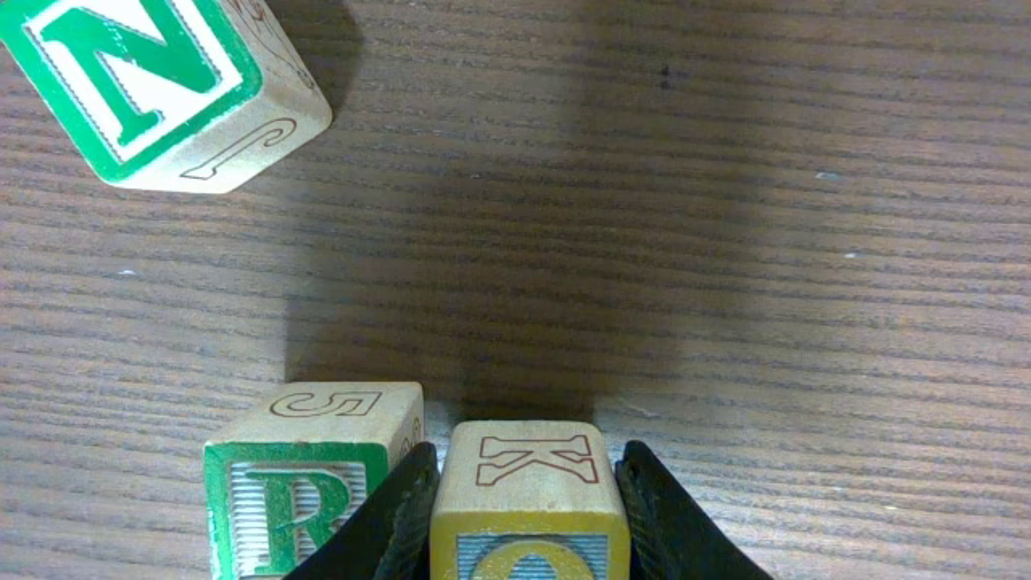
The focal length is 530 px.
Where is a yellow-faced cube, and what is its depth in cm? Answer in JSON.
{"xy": [527, 522], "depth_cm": 7.2}
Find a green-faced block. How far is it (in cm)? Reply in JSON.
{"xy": [302, 458], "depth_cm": 8.2}
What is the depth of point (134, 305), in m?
0.109
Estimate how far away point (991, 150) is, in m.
0.105
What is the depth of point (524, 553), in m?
0.073
